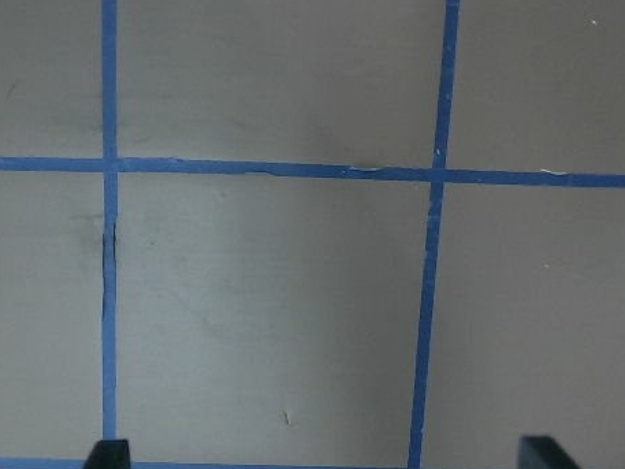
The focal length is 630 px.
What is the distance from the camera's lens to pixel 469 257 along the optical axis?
0.48m

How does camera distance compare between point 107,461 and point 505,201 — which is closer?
point 107,461

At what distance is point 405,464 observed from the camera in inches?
20.10

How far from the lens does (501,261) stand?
1.597ft

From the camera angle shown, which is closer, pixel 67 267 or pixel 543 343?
pixel 67 267

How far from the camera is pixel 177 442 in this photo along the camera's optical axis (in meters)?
0.49

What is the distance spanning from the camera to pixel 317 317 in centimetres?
48.4

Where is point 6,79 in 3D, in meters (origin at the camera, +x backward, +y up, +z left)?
(-0.435, 0.110, 0.218)

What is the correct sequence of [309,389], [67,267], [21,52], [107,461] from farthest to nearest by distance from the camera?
[309,389]
[67,267]
[21,52]
[107,461]

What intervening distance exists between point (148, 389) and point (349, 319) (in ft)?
0.54

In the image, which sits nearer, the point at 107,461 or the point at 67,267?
the point at 107,461

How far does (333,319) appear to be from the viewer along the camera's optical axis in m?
0.48

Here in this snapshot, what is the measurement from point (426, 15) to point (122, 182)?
248mm

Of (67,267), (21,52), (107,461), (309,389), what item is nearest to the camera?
(107,461)

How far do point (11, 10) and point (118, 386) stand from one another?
286mm

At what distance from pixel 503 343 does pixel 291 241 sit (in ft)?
0.60

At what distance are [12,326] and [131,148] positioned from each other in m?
0.16

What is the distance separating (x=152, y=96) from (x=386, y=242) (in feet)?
0.66

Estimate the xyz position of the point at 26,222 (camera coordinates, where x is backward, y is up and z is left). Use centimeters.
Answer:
(-45.4, 0.9, 21.0)

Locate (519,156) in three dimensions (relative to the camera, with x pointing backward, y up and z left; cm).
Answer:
(-47.3, 5.7, -15.1)

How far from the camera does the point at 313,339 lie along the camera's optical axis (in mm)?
487

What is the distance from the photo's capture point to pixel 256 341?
1.586 feet

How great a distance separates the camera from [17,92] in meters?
0.44
